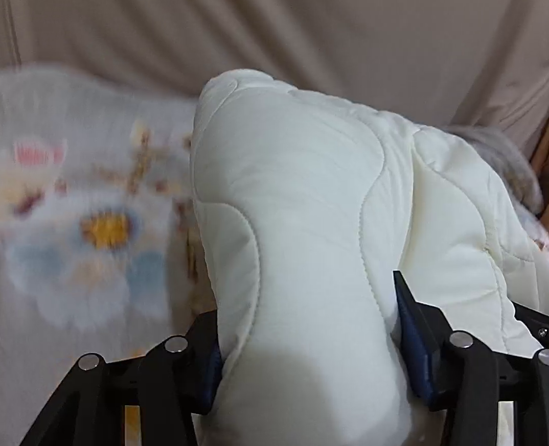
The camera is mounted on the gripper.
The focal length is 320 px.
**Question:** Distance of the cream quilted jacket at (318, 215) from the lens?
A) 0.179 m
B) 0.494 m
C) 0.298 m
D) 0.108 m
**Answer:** D

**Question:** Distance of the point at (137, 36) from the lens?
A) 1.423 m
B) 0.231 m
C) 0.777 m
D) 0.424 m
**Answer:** D

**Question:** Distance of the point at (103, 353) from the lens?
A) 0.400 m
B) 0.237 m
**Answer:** B

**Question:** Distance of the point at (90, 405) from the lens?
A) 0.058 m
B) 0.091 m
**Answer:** A

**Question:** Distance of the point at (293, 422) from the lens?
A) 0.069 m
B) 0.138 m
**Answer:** A

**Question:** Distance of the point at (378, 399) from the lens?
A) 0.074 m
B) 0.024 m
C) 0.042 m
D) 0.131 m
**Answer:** A

